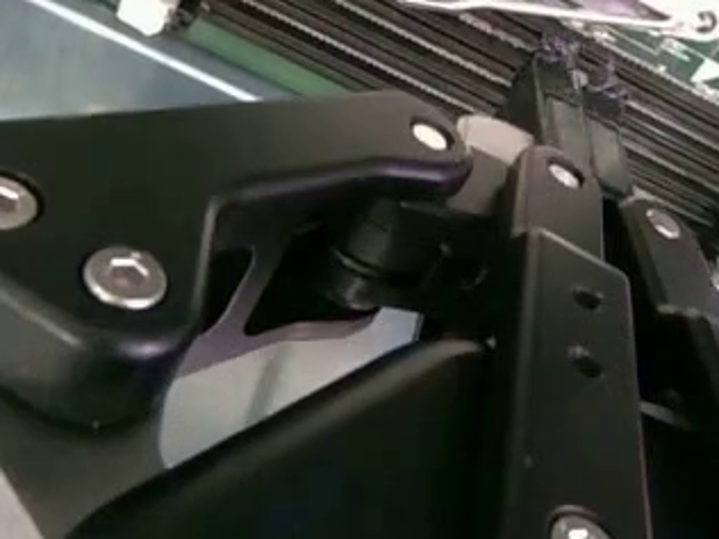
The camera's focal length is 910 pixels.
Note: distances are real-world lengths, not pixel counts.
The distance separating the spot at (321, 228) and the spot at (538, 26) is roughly 103 millimetres.
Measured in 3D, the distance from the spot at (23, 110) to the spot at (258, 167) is 106 millimetres.
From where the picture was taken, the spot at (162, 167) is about 88 millimetres away.
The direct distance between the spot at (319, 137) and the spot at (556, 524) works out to 52 millimetres.
